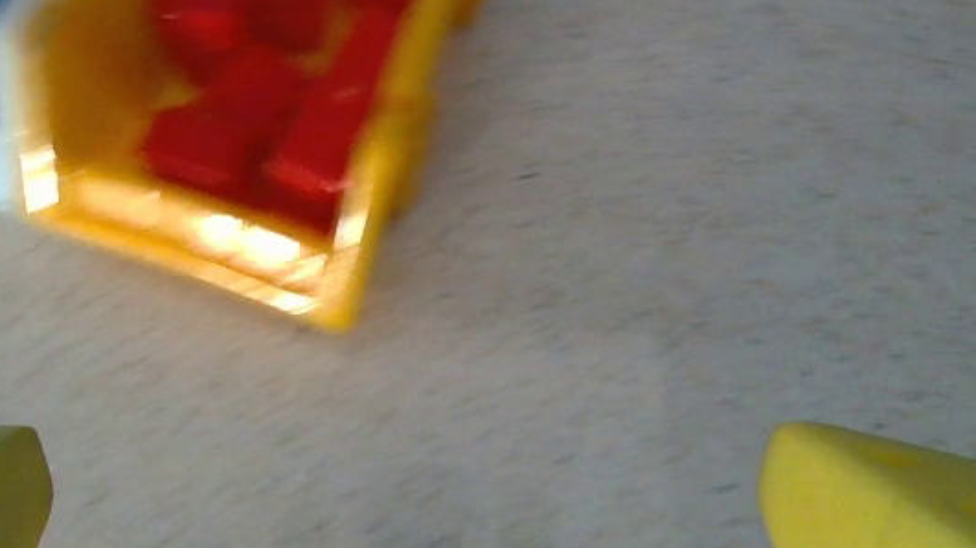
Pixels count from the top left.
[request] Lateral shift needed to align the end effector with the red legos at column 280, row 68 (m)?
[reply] left 0.041
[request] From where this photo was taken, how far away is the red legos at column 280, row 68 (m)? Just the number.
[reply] 0.253
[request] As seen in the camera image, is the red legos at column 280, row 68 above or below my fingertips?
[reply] above
